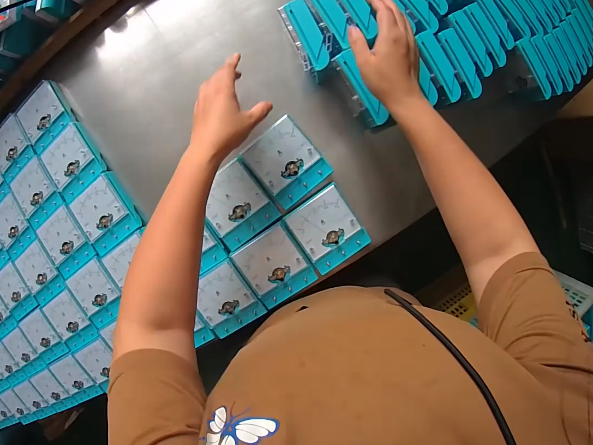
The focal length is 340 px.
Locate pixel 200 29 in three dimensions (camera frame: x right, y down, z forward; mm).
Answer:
(-160, -340, 501)

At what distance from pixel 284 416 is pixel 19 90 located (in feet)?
2.31

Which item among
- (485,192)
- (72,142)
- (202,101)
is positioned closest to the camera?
(485,192)

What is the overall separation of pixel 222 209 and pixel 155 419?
1.170ft

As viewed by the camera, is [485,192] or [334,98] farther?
[334,98]

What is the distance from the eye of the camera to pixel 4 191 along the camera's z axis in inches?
18.85

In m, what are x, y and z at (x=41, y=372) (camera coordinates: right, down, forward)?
(-0.570, 0.352, 0.543)

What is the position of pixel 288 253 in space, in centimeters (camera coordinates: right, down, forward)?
(-1.2, 4.8, 52.9)

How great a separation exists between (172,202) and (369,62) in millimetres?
267

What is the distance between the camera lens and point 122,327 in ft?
0.93

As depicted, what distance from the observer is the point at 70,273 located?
51.7 centimetres

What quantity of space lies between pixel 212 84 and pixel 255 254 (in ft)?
0.88

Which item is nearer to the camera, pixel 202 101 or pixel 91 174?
pixel 202 101

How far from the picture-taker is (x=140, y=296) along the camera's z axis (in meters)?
0.29

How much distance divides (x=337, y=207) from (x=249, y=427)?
374 millimetres

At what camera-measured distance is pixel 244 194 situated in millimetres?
512

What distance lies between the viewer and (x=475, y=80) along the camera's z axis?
439 mm

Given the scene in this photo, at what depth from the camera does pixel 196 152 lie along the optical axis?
1.163ft

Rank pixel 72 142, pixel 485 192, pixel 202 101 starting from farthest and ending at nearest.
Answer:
1. pixel 72 142
2. pixel 202 101
3. pixel 485 192

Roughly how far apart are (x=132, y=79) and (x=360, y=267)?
1.775ft

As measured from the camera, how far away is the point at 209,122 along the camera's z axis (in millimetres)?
365

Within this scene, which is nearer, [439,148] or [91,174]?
[439,148]

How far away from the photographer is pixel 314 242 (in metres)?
0.53
